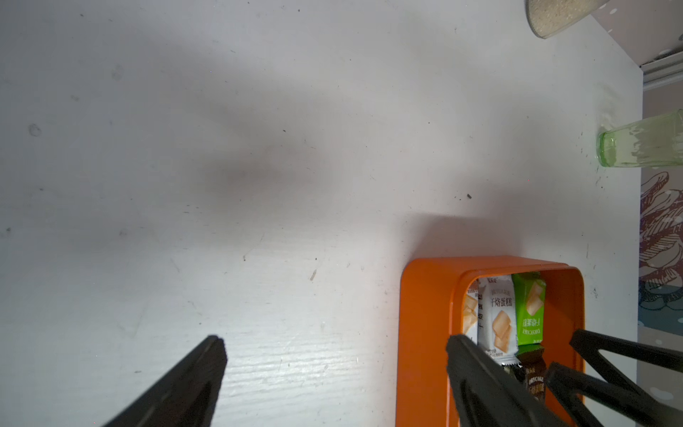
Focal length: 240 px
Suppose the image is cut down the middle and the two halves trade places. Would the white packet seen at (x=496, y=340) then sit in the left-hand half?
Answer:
Yes.
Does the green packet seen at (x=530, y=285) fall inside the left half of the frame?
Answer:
No.
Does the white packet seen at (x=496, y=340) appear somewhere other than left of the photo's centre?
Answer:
Yes.
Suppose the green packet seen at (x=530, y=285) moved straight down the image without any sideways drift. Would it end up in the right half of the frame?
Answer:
Yes.
